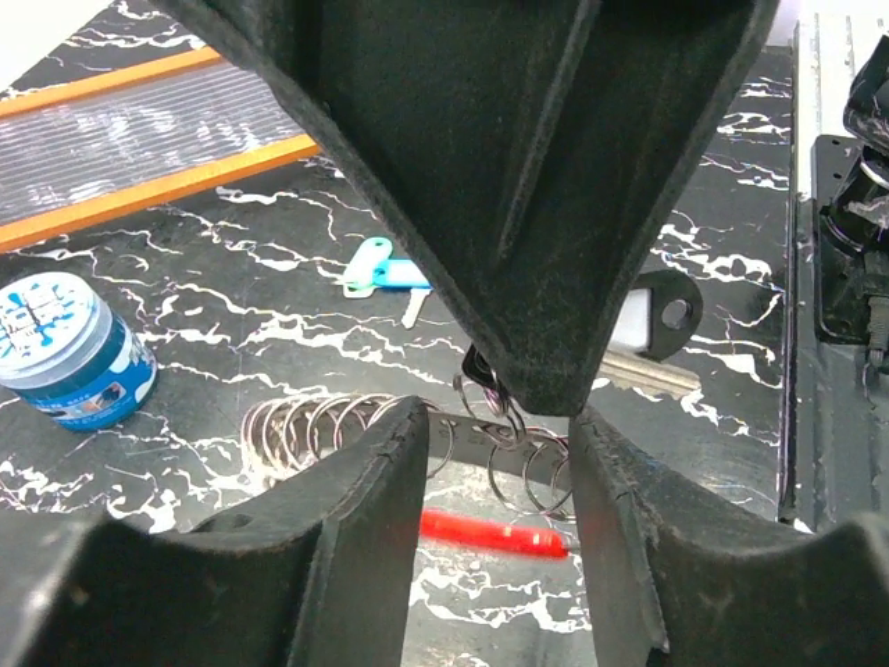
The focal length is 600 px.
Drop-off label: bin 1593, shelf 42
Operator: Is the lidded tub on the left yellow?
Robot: No, the tub is blue with a white and blue lid.
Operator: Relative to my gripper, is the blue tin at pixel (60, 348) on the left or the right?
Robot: Left, no doubt.
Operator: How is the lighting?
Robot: Bright, with some washed-out highlights
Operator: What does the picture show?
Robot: A black gripper reaches over a dark, white-veined marble-patterned surface with metal rings, keys, a blue tub and a red-handled item on it.
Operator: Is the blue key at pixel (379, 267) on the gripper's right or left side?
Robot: Looks like left.
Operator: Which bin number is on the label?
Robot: The label gives bin 1593.
